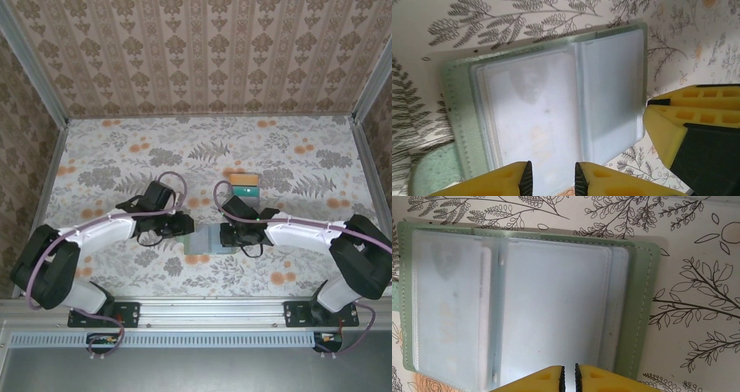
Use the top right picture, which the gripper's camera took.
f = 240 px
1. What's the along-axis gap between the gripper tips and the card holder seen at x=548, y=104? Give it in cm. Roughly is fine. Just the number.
6
